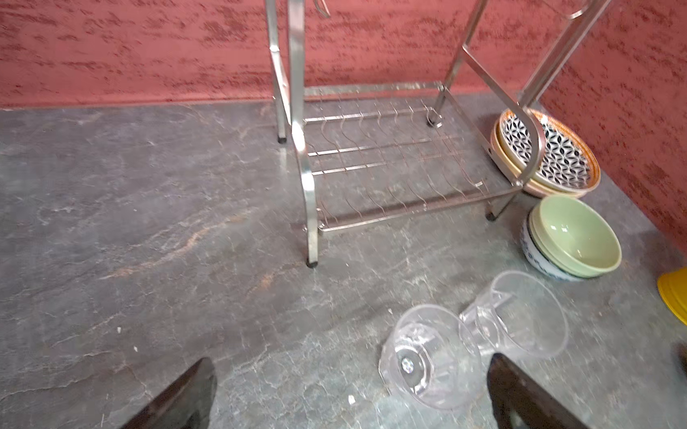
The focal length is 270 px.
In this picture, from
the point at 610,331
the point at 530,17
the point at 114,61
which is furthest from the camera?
the point at 530,17

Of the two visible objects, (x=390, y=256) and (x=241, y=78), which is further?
(x=241, y=78)

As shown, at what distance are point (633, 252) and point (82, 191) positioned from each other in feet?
2.874

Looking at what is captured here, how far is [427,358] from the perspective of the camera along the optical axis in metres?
0.328

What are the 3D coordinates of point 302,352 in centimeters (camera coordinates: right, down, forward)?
(-4.7, 14.8, 31.6)

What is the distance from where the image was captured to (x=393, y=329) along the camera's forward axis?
0.335 metres

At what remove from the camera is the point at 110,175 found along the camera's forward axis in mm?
408

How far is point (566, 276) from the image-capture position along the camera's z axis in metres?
0.362

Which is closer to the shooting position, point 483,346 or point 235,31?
point 483,346

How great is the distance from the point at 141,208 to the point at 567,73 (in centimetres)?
95.4

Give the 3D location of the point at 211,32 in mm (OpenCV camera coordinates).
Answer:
(-218, -282, 461)

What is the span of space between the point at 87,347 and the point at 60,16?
1.410 ft

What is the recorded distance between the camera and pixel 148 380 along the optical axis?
28.4 centimetres

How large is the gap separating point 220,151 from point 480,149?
0.496 meters

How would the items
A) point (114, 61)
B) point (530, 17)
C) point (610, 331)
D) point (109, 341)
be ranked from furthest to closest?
point (530, 17), point (114, 61), point (610, 331), point (109, 341)

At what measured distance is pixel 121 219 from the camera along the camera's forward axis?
1.224 ft

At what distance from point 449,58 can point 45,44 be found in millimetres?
719

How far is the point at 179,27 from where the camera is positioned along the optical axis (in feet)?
1.458

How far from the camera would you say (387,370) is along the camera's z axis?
315 millimetres

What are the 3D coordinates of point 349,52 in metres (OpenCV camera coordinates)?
(0.012, -0.301, 0.546)

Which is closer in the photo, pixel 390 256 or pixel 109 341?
pixel 109 341

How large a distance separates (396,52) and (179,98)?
437 millimetres

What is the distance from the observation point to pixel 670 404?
0.335 metres
